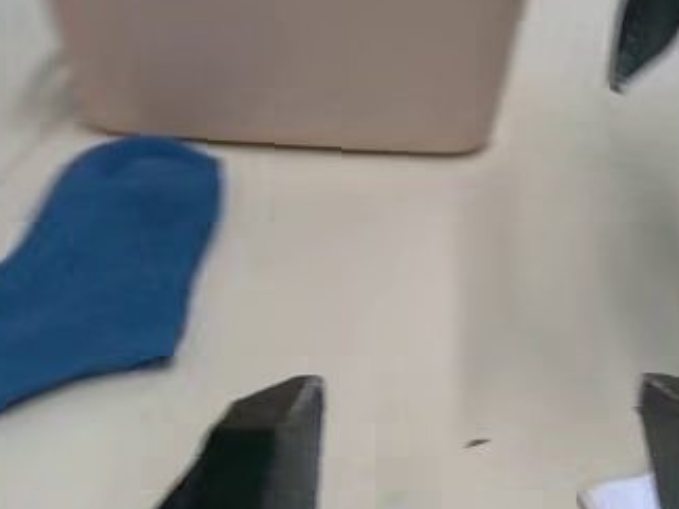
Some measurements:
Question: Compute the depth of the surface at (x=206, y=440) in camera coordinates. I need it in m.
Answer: 0.077

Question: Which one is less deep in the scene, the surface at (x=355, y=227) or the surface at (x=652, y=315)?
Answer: surface at (x=652, y=315)

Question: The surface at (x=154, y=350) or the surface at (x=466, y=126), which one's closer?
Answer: surface at (x=154, y=350)

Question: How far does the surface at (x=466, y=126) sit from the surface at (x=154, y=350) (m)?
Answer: 0.193

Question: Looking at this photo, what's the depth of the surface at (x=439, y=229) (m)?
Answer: 0.368

